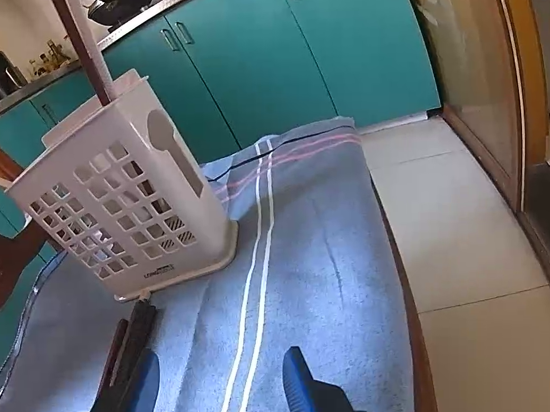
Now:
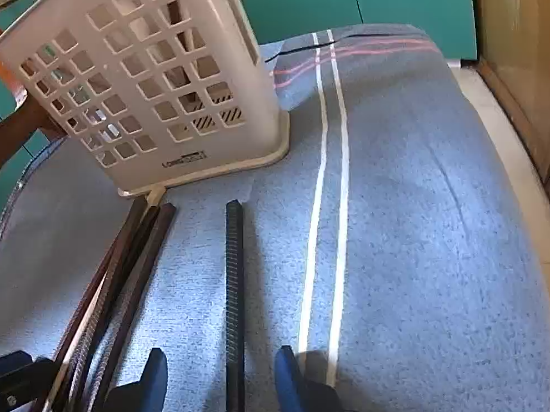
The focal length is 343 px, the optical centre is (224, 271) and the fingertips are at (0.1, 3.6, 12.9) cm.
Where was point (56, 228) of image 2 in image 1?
[66, 326]
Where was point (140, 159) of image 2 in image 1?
[127, 272]
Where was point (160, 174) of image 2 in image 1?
[143, 282]
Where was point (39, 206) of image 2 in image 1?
[51, 309]
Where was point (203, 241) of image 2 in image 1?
[174, 333]
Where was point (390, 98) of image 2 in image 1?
[306, 201]
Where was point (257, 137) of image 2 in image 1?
[208, 250]
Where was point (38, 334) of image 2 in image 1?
[60, 407]
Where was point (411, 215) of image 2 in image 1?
[308, 298]
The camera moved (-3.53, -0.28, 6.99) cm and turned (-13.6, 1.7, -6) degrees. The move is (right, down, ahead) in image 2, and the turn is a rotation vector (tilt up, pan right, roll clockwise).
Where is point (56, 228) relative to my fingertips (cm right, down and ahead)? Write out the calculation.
In image 1: (66, 326)
Lens distortion: too large to triangulate
Depth: about 26.0 cm
Right of the camera: about -14.1 cm
Down from the camera: about -3.6 cm
Offset = (right, down, depth) - fingertips = (-14.1, -3.6, 26.0) - (0.1, 3.6, 12.9) = (-14.2, -7.2, 13.1) cm
Between the fingers? no
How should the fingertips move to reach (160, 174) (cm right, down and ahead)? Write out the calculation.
In image 1: (143, 282)
Lens distortion: small
With the camera's turn undone = (143, 282) rotated by (13.6, -1.7, 6) degrees = (134, 190)
Parallax in x = 134 - 160 = -26 px
Pixels from centre = 134 - 224 = -90 px
Depth = (focal length * move right - pixels from centre * move ahead) / parallax = (343 * (-3.53) - (-90) * 6.99) / (-26) = (-1210.79 - (-629.1)) / (-26) = -581.69 / (-26) = 22.4 cm
Right of the camera: about -4.4 cm
Down from the camera: about -6.6 cm
Offset = (right, down, depth) - fingertips = (-4.4, -6.6, 22.4) - (0.1, 3.6, 12.9) = (-4.5, -10.2, 9.5) cm
Between the fingers? no
